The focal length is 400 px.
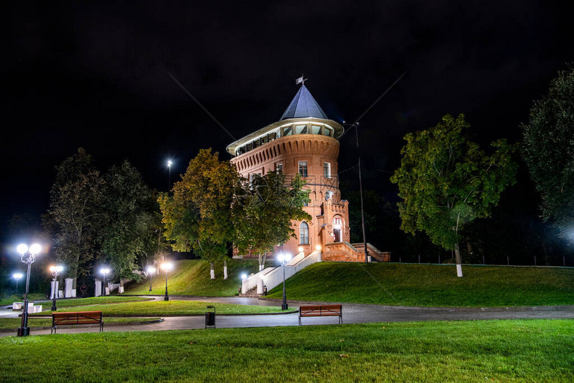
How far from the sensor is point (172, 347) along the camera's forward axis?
9.59 metres

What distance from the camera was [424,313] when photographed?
20.5 metres

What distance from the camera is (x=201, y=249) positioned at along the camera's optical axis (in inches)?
1660

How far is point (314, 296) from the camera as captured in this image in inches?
1203

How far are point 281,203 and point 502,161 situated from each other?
20110mm

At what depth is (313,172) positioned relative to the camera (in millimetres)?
49438

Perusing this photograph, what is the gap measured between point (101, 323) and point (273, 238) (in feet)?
83.5

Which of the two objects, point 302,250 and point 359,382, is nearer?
point 359,382

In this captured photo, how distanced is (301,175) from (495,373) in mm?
43080

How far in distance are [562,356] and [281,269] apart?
33.0 meters

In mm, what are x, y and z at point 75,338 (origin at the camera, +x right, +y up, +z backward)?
(-6084, -4238, -11391)

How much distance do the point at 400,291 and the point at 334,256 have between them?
1784 centimetres

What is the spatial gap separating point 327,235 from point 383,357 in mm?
39309

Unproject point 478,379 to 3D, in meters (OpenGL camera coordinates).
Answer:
(3.07, -3.01, -6.34)

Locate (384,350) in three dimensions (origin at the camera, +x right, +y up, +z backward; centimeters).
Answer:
(213, -350, -870)

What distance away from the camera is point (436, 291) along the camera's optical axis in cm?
2628

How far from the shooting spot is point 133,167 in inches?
2032

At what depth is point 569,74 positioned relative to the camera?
24.4 m

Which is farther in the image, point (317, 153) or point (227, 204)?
point (317, 153)

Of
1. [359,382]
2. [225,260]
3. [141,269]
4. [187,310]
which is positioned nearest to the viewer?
[359,382]

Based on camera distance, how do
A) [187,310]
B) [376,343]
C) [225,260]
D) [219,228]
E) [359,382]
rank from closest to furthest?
[359,382]
[376,343]
[187,310]
[219,228]
[225,260]

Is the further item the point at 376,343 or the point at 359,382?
the point at 376,343

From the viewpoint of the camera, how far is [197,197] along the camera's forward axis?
139ft
